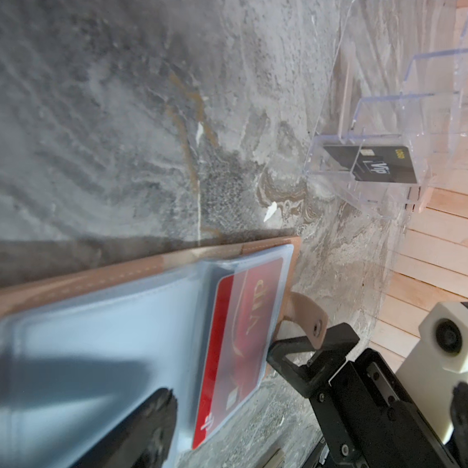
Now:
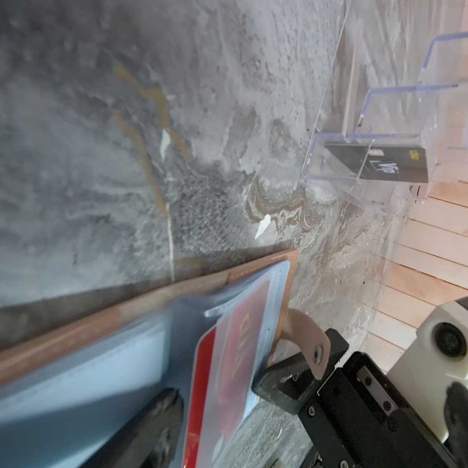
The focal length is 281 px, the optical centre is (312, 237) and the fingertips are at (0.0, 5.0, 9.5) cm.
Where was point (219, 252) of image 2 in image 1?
[235, 228]
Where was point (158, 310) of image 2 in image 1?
[188, 265]
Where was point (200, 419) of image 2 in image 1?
[216, 368]
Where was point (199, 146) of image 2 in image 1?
[223, 137]
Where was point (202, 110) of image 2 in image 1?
[227, 110]
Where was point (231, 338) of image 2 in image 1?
[246, 294]
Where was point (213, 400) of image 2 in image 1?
[230, 348]
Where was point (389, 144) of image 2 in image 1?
[377, 144]
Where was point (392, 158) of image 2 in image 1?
[382, 157]
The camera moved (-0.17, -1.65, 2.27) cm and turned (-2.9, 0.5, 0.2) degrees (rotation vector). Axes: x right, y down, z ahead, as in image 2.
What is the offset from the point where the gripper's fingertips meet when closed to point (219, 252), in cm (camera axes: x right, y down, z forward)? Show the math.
Same point in image 1: (235, 228)
Lens distortion: small
With the camera's turn undone = (235, 228) rotated by (2.9, -0.5, -0.2) degrees = (232, 214)
Disparity in y = 214 - 252 = -38 px
Pixels from centre = 214 - 237 = -23 px
Depth = (focal length * move down - pixels from centre * move ahead) / disparity = (281 * (-1.65) - (-23) * 2.27) / (-38) = (-463.65 - (-52.21)) / (-38) = -411.44 / (-38) = 10.8 cm
Right of the camera = (x - centre x) * depth / focal length = (219 - 312) * 10.8 / 281 = -3.6 cm
Down from the camera = (y - centre y) * depth / focal length = (252 - 237) * 10.8 / 281 = 0.6 cm
From the fingertips = (right, down, depth) - fingertips = (-3.6, 0.6, 10.8) - (0.0, 5.0, 9.5) = (-3.6, -4.4, 1.3) cm
Would closing now pinch that exact spot? no
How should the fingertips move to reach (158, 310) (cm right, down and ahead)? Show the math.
Same point in image 1: (188, 265)
Lens distortion: small
With the camera's turn undone = (188, 265) rotated by (2.9, -0.5, -0.2) degrees = (186, 251)
Disparity in y = 251 - 310 = -59 px
Pixels from centre = 251 - 237 = 14 px
Depth = (focal length * move down - pixels from centre * move ahead) / disparity = (281 * (-1.65) - 14 * 2.27) / (-59) = (-463.65 - 31.78) / (-59) = -495.43 / (-59) = 8.4 cm
Right of the camera: about -4.6 cm
Down from the camera: about 2.0 cm
From the fingertips = (right, down, depth) - fingertips = (-4.6, 2.0, 8.4) - (0.0, 5.0, 9.5) = (-4.6, -3.0, -1.1) cm
Would closing now pinch that exact spot? no
